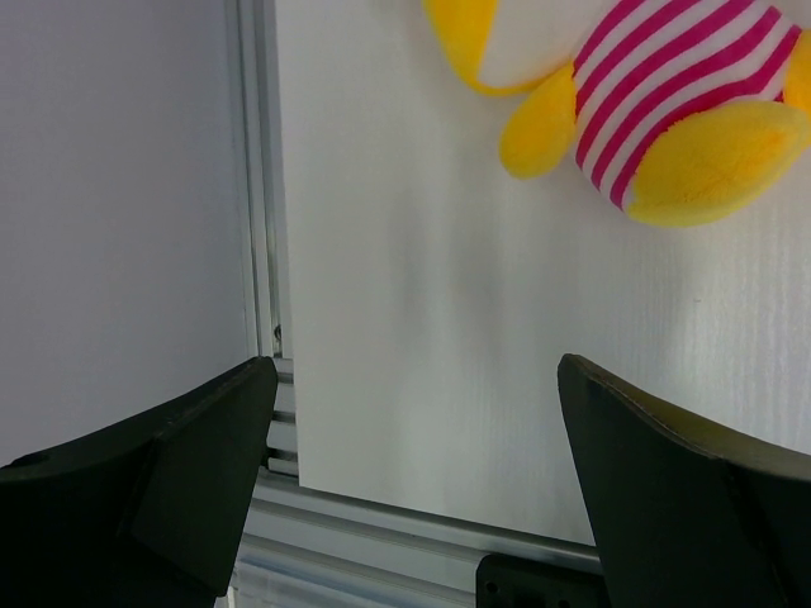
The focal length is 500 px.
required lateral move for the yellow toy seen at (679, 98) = right
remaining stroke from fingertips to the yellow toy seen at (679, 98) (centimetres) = 7.9
